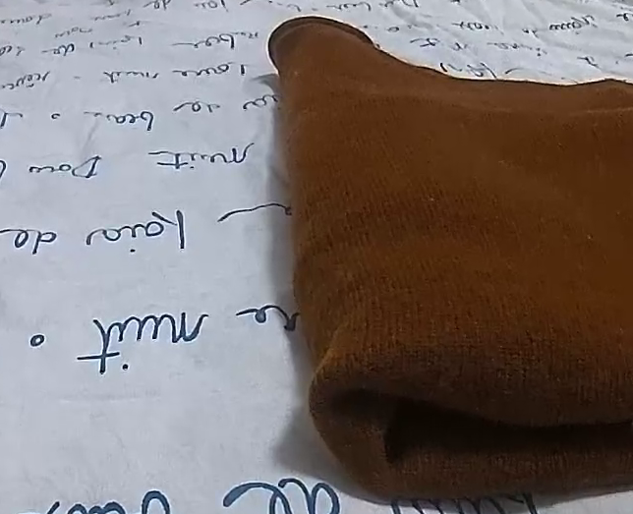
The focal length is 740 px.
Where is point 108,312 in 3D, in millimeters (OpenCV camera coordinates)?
(-62, 16, 216)

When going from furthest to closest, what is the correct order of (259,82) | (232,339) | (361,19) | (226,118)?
(361,19) > (259,82) > (226,118) > (232,339)

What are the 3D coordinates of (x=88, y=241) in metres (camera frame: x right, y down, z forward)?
(-0.082, -0.007, 0.258)

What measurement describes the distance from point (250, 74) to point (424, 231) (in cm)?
26.9

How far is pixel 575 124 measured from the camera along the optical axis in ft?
0.855

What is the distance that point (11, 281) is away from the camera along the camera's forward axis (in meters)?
0.231

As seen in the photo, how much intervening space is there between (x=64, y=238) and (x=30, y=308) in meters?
0.048

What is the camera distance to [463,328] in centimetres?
15.3

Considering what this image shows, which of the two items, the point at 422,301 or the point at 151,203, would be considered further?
the point at 151,203

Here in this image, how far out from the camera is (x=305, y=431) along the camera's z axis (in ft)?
0.558

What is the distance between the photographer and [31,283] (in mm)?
230

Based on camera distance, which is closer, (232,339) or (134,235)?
(232,339)

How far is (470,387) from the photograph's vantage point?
0.150m

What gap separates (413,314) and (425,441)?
0.028 metres

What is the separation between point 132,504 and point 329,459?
0.150 ft

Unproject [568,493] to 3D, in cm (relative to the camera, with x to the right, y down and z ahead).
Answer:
(5.9, 5.2, 15.6)

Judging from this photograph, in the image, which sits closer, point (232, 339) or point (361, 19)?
point (232, 339)

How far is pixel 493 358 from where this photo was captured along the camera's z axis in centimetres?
15.0

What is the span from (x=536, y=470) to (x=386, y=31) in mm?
448

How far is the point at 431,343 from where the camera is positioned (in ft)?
0.494

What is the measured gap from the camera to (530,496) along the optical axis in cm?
15.6

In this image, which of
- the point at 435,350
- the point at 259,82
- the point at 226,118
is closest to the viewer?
the point at 435,350

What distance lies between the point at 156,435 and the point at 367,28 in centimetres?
45.4
